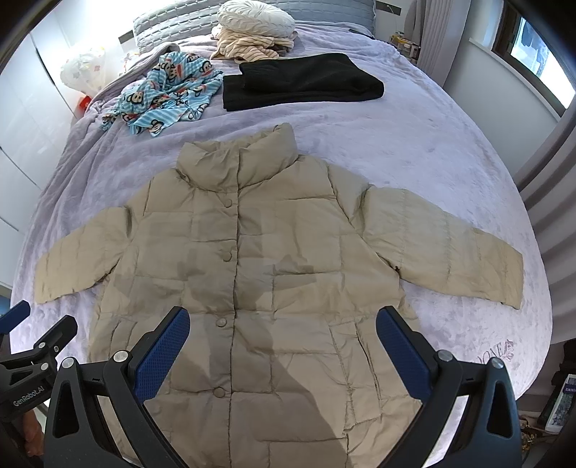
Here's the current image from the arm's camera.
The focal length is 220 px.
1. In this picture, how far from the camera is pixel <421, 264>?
29.2cm.
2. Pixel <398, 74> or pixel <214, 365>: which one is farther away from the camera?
Pixel <398, 74>.
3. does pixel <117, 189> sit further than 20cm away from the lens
Yes.
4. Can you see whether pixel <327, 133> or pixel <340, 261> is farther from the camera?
Pixel <327, 133>.
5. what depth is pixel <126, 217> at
35.4cm.
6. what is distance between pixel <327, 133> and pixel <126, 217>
47.6cm.
